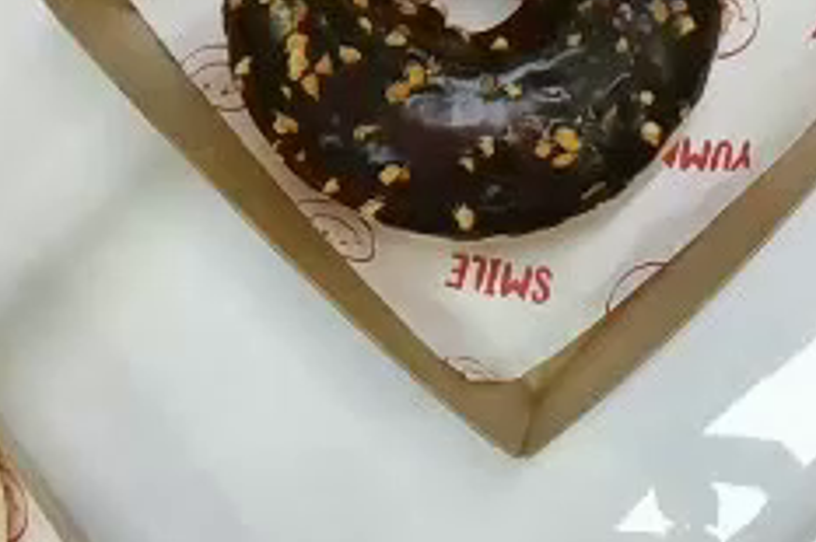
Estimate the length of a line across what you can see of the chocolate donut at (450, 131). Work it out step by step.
Actual span ≈ 9.1 cm
Edges: (225, 1), (719, 1)
Span in the image = 719 - 225 = 494 px
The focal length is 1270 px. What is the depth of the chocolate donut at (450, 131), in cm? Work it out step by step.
Distance = focal length × actual span / span in the image = 1270 × 9.1 / 494 = 23.4 cm
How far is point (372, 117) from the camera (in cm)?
21.8
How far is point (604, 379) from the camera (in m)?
0.233
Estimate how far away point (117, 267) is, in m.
0.264
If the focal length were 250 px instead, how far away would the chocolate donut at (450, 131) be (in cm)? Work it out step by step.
Distance = focal length × actual span / span in the image = 250 × 9.1 / 494 = 4.6 cm
